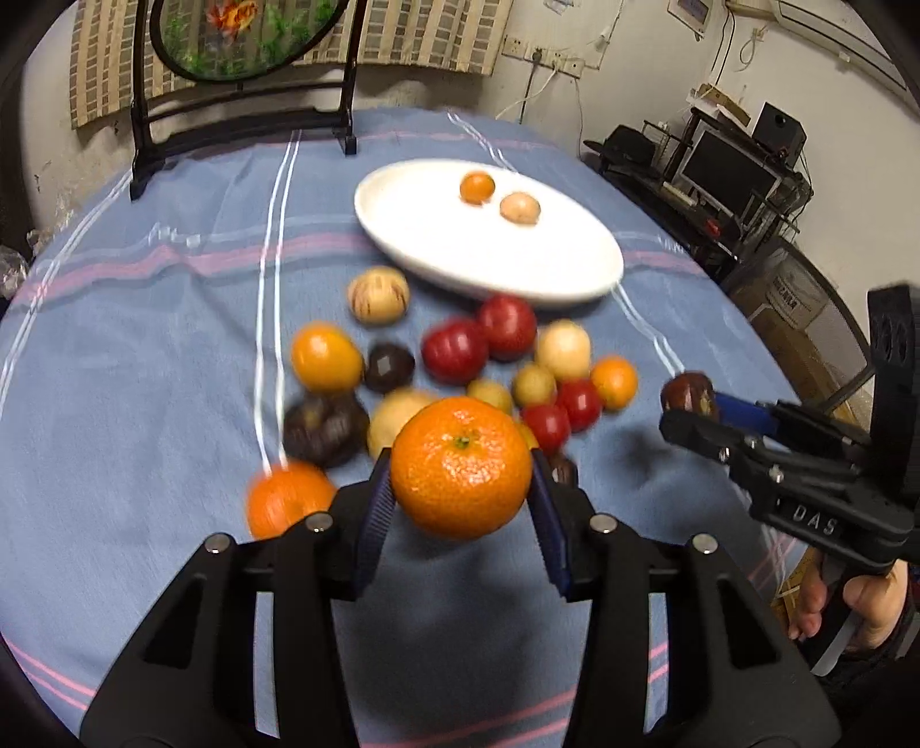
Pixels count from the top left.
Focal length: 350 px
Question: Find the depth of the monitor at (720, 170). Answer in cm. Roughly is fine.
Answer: Roughly 99 cm from the viewpoint.

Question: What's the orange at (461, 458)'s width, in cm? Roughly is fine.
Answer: 4 cm, roughly.

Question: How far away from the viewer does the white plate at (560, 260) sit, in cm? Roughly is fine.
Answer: Its depth is about 32 cm.

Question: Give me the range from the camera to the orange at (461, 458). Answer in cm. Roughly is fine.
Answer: Its depth is about 10 cm.

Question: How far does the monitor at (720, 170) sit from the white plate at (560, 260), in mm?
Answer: About 1379 mm.

